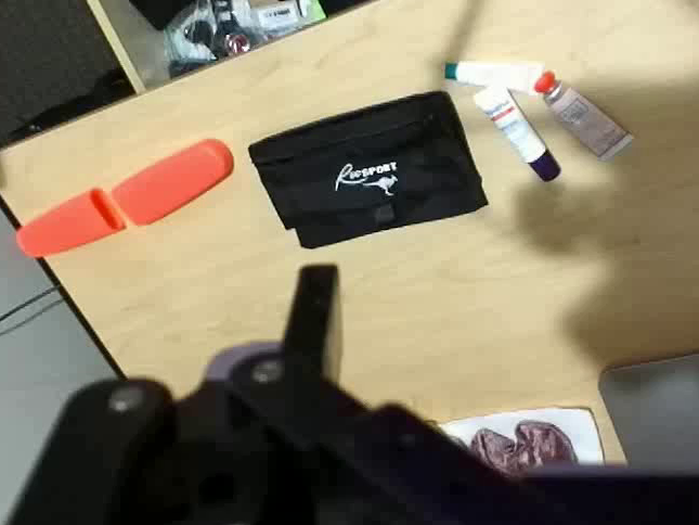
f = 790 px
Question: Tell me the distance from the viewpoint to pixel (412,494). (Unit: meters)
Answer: about 0.085 meters

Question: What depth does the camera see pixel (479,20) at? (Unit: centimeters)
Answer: about 54.4 centimeters

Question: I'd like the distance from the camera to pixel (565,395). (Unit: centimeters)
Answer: about 69.9 centimeters

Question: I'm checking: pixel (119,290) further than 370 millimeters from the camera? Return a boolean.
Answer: true

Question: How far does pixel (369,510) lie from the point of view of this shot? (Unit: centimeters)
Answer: about 9.0 centimeters

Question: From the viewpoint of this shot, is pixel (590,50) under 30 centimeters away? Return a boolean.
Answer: false

